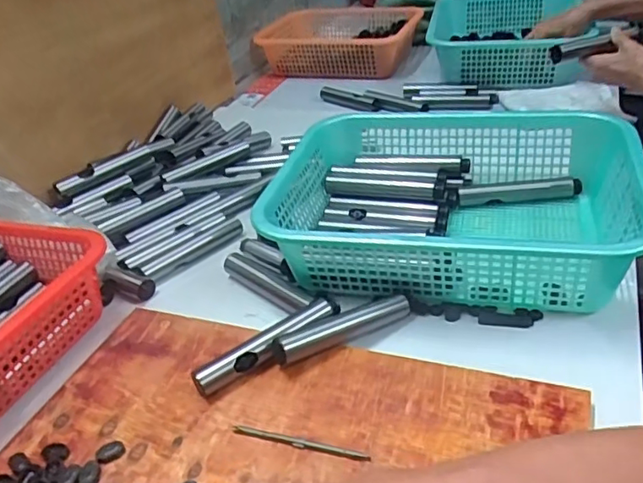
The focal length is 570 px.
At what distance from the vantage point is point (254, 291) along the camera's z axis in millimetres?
632

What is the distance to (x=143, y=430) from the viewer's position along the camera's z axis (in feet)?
1.585

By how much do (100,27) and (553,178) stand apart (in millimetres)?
678

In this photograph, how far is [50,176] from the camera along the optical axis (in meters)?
0.771

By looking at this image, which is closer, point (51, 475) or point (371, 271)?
point (51, 475)

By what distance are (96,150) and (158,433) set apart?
20.47 inches

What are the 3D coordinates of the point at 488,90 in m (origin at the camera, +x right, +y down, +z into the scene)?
(0.313, -0.281, 1.053)

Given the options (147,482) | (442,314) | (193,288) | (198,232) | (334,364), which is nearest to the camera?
(147,482)

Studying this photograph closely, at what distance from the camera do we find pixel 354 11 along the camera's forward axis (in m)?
1.320

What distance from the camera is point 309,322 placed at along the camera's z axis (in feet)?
1.755

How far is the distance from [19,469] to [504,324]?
439mm

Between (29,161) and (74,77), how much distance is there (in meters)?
0.149

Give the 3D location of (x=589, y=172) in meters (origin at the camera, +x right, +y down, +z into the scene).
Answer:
(0.327, -0.085, 0.685)

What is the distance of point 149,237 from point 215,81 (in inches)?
20.17

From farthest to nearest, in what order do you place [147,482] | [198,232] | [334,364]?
[198,232] > [334,364] > [147,482]

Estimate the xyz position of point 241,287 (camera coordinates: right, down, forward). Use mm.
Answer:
(-91, 52, 647)

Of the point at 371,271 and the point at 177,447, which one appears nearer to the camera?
the point at 177,447

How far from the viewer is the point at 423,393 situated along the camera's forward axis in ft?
1.554

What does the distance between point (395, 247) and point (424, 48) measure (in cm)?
83.6

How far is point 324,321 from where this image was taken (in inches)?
21.02

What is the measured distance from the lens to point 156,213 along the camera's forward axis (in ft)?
2.481

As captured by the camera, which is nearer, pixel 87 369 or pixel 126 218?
pixel 87 369

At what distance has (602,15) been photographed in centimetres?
100.0
